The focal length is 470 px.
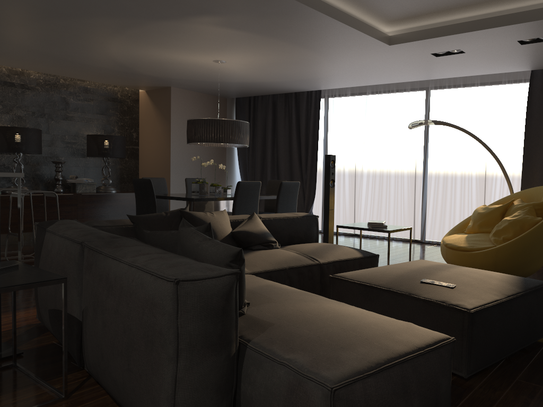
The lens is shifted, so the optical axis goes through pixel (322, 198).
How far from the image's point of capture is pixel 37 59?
20.4 ft

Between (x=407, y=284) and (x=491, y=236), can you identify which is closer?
(x=407, y=284)

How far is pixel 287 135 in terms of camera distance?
28.5 ft

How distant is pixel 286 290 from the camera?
2548mm

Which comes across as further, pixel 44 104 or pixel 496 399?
pixel 44 104

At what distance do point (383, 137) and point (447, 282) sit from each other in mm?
5271

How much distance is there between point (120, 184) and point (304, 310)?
7.15m

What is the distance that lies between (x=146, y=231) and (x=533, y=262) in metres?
3.46

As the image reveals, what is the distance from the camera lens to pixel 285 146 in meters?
8.70

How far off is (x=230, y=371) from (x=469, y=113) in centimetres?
622

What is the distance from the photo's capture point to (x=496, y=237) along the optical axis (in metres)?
4.58

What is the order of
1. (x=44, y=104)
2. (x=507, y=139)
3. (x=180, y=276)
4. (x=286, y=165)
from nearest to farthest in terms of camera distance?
1. (x=180, y=276)
2. (x=507, y=139)
3. (x=44, y=104)
4. (x=286, y=165)

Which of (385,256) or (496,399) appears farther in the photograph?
(385,256)

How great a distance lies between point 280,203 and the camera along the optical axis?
5788mm

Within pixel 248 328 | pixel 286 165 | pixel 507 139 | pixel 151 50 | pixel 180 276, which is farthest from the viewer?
pixel 286 165

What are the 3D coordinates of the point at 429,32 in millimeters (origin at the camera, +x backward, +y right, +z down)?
(-4866, 1112, -1736)

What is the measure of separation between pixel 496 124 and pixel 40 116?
273 inches

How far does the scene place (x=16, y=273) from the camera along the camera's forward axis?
2.15 metres

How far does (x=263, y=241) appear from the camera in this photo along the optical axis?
3.72 meters

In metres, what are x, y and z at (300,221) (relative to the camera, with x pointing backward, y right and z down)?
(-4.42, -0.21, 0.21)

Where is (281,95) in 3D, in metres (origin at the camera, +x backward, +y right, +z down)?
(-8.67, -0.77, -1.93)

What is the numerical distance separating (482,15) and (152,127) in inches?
232

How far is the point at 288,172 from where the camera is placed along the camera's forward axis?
343 inches
